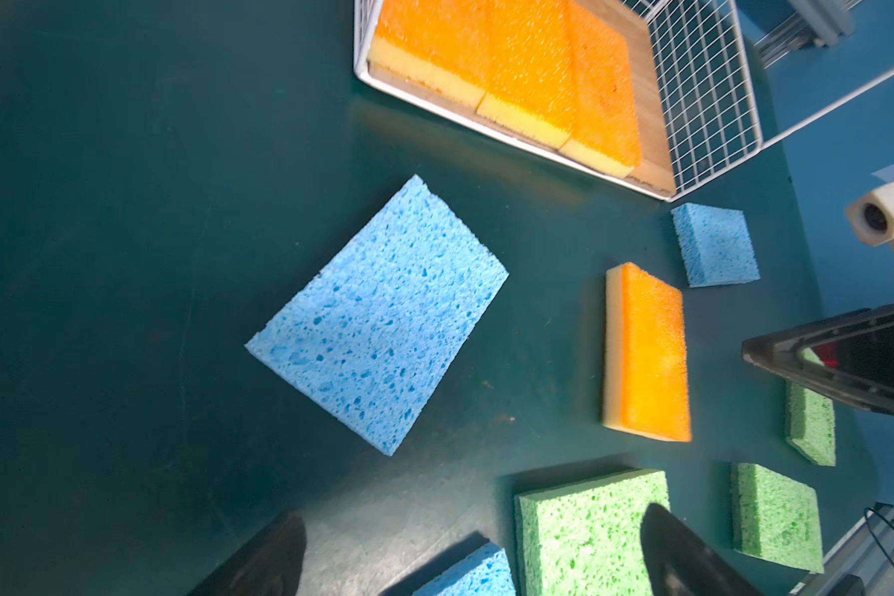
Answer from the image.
Suppose the green sponge located at (776, 528) was accidentally set down in the light blue sponge located at (480, 574)'s spot. To return it, should it go left or right in this view? right
Suppose the picture is spun 180°: on which side of the light blue sponge located at (480, 574) does the green sponge located at (776, 528) land, left or right? left
